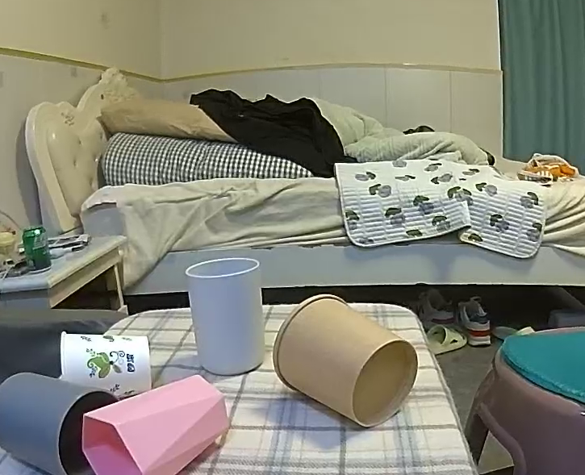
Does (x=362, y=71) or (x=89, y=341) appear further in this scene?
(x=362, y=71)

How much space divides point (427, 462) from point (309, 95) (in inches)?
113.32

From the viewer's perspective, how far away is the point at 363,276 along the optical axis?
1.570 meters

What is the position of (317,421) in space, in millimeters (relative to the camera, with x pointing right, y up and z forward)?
(19, -145, 375)

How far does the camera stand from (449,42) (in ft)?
9.398

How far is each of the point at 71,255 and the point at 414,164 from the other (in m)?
1.128

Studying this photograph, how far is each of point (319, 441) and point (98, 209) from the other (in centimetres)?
148.7

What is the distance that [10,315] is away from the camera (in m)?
0.914

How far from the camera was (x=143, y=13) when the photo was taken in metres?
2.699

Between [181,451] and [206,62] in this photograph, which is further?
[206,62]

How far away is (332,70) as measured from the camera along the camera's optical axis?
295.7 cm

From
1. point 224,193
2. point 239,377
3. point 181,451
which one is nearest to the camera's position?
point 181,451

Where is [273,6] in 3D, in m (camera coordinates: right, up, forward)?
(-0.134, 1.475, 2.910)

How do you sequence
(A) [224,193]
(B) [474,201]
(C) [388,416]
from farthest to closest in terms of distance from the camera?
1. (A) [224,193]
2. (B) [474,201]
3. (C) [388,416]

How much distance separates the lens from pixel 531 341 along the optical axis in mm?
595

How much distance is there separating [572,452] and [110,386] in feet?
1.568

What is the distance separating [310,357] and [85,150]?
5.584 ft

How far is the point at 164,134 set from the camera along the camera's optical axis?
1.883 m

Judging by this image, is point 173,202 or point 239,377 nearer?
point 239,377

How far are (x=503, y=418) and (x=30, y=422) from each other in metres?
0.504

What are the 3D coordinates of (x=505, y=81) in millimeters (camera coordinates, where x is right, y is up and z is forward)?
(1308, 1059, 2878)

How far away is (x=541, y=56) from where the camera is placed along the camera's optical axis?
2.823m

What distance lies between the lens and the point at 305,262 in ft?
5.154
